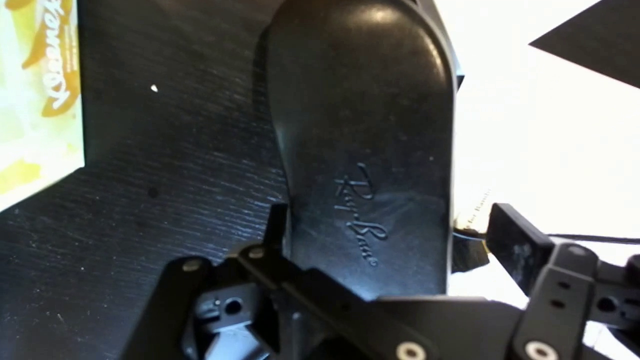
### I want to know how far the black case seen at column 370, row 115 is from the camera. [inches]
From the viewpoint of this photo, the black case seen at column 370, row 115 is 5.1 in away.

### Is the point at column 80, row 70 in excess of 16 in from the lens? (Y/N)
N.

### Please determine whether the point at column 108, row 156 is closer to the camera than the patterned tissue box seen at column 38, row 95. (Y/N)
N.

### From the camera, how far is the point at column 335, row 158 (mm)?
From the lens, the point at column 335, row 158 is about 139 mm away.

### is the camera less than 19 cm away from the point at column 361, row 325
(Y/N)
Y.

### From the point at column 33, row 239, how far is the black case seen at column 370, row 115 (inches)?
Measured point to point, the point at column 33, row 239 and the black case seen at column 370, row 115 are 7.6 in apart.

